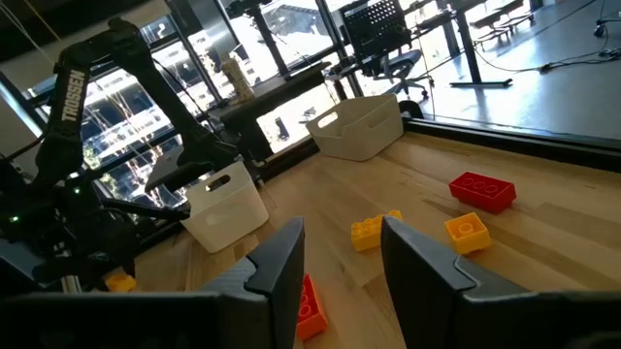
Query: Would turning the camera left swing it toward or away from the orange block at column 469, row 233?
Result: Away from.
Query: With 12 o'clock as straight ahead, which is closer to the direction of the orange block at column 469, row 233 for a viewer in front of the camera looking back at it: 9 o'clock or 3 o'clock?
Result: 9 o'clock.
